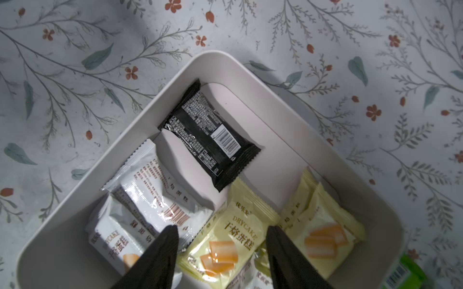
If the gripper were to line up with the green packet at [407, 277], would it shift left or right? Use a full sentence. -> Aligning the TCP with the green packet at [407, 277] requires a shift to the right.
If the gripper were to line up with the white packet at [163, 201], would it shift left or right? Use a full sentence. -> Aligning the TCP with the white packet at [163, 201] requires a shift to the left.
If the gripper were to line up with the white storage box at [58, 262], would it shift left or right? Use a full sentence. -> Aligning the TCP with the white storage box at [58, 262] requires a shift to the left.
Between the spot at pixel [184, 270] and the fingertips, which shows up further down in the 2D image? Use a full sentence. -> The spot at pixel [184, 270] is further down in the 2D image.
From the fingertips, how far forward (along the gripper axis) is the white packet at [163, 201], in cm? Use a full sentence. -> In the pointing direction, the distance still to close between the jaws and the white packet at [163, 201] is 3.5 cm.
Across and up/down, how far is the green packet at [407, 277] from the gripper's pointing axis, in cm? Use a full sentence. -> The sideways and vertical offset from the gripper's axis to the green packet at [407, 277] is 16.8 cm to the right and 8.3 cm down.
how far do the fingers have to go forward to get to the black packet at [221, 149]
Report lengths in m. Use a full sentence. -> In the gripper's forward direction, the gap from the tips to the black packet at [221, 149] measures 0.065 m.
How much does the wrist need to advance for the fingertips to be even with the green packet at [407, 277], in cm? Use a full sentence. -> The forward distance from the fingertips along the gripper's axis to the green packet at [407, 277] is 2.0 cm.
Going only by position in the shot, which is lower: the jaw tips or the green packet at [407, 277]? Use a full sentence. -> In the shot, the green packet at [407, 277] appears lower than the jaw tips.
